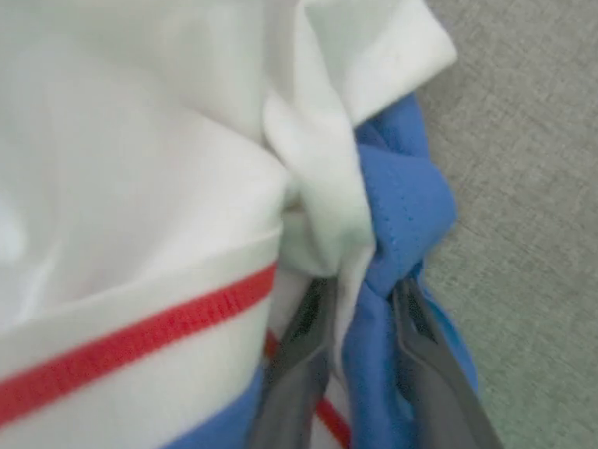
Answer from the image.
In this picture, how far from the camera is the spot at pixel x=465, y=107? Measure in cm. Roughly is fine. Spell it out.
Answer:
ten centimetres
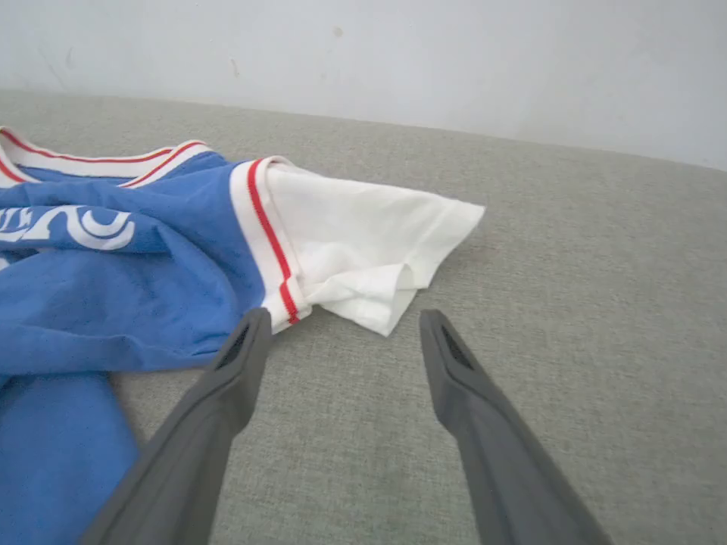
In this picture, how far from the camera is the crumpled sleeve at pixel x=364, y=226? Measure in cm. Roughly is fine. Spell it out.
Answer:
nineteen centimetres
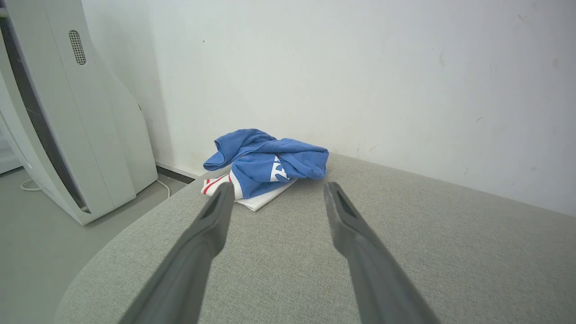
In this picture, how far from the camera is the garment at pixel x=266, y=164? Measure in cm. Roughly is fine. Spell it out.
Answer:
thirty-four centimetres
